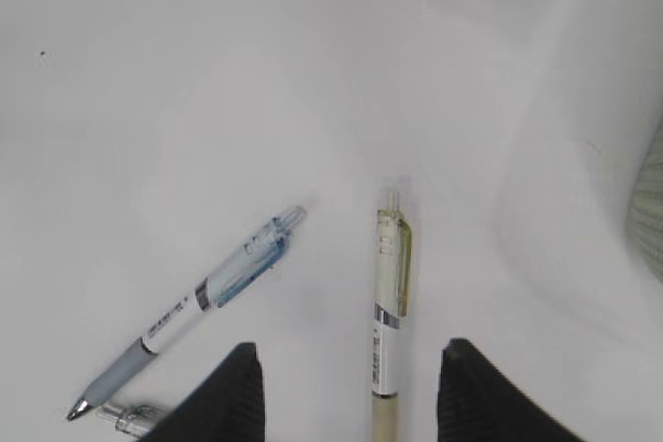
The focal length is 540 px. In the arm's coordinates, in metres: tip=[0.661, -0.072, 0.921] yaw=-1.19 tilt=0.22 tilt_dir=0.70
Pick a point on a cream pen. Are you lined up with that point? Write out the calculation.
Cream pen: at (387, 330)
Spot straight below the gripper: (363, 238)
Error right in the image ≈ 0.011 m
Error up in the image ≈ -0.040 m
Image right, in the arm's axes = (cos(yaw), sin(yaw)) = (cos(-1.19), sin(-1.19)) = (0.372, -0.928)
Image up, in the arm's axes = (-sin(yaw), cos(yaw)) = (0.928, 0.372)
Move = error right × image right + error up × image up = 0.011 × (0.372, -0.928) + (-0.040) × (0.928, 0.372) = (-0.033, -0.025) m
Goal = tip + move = (0.661, -0.072) + (-0.033, -0.025) = (0.628, -0.097) m
Length of the move = √((-0.033)² + (-0.025)²) = 0.041 m
Lined up (within 0.02 m)? 0.041 ≥ 0.02, so no
